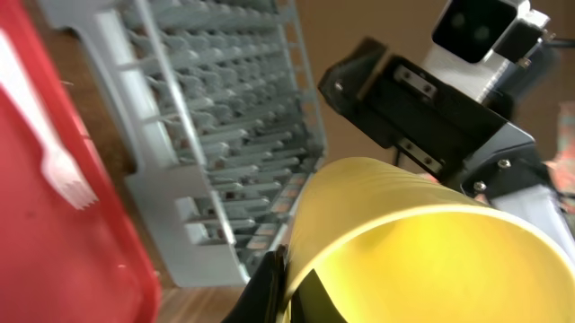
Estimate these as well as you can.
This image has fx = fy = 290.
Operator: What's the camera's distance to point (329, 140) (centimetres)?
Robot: About 76.4 cm
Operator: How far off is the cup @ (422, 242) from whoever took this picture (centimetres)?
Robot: About 13.2 cm
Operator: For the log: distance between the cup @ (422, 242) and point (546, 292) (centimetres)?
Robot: About 4.7 cm
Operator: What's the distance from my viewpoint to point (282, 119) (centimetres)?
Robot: About 61.5 cm
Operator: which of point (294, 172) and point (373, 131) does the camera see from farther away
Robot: Point (294, 172)
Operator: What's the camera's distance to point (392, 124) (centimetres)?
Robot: About 23.9 cm
